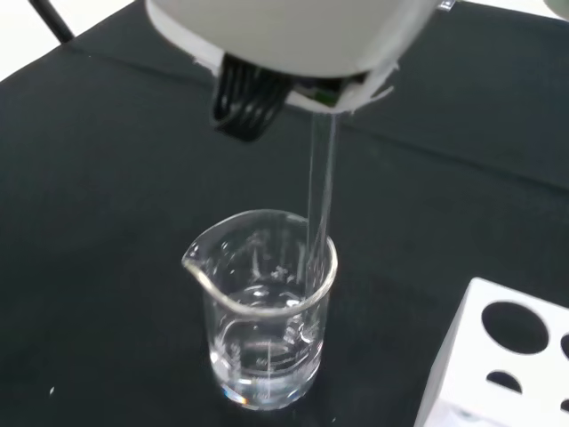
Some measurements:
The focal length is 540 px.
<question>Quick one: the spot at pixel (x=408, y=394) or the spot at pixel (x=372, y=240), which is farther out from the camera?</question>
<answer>The spot at pixel (x=372, y=240)</answer>
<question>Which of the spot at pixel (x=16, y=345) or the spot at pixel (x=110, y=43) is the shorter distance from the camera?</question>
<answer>The spot at pixel (x=16, y=345)</answer>
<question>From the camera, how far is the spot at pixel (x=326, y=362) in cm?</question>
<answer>32.7 cm</answer>
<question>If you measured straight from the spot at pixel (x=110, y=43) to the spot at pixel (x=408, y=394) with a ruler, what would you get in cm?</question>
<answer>48.5 cm</answer>
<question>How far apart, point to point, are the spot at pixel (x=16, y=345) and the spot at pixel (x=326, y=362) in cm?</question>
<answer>18.6 cm</answer>
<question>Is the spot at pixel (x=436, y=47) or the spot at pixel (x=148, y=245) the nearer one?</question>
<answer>The spot at pixel (x=148, y=245)</answer>
